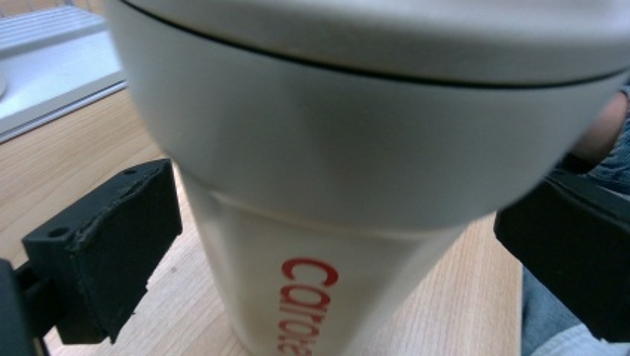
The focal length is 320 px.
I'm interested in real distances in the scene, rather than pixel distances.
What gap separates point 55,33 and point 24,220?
209 millimetres

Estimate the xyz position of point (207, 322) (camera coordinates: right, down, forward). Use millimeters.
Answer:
(-48, 64, 141)

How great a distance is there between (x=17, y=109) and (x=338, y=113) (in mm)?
251

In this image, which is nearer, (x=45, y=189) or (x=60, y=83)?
(x=45, y=189)

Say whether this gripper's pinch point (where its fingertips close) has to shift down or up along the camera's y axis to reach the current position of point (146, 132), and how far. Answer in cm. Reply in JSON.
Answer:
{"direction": "up", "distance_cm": 3.5}

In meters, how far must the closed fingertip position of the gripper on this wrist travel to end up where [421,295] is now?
0.088

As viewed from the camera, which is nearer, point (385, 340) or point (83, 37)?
point (385, 340)

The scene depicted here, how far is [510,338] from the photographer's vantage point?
0.151 metres

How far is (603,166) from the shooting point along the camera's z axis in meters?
0.242

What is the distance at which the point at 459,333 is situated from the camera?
0.493 ft

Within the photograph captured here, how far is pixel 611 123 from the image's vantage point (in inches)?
9.06

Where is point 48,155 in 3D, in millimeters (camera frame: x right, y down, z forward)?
(-168, -15, 201)

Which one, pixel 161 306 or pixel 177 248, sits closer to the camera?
pixel 161 306

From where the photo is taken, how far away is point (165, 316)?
5.55 inches

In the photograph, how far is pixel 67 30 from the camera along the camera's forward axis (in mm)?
293

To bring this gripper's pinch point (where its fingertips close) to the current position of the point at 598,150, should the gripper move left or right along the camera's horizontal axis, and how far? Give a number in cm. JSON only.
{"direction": "right", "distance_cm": 20.4}

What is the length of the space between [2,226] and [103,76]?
131 millimetres

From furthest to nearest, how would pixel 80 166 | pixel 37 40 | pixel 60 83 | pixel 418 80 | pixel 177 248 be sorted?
pixel 37 40 > pixel 60 83 > pixel 80 166 > pixel 177 248 > pixel 418 80

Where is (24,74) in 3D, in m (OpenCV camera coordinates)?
(-0.211, -0.075, 0.233)

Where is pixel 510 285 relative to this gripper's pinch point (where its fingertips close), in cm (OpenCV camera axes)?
(9.5, 5.6, 6.1)

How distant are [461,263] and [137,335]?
16.3 cm

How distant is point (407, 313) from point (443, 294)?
2.4 centimetres

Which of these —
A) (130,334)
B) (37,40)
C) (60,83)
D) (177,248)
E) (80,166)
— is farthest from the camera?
(37,40)

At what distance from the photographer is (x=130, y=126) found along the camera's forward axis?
0.231 meters

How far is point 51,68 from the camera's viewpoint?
242mm

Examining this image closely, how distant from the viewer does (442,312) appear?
0.157 meters

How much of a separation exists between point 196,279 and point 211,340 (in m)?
0.030
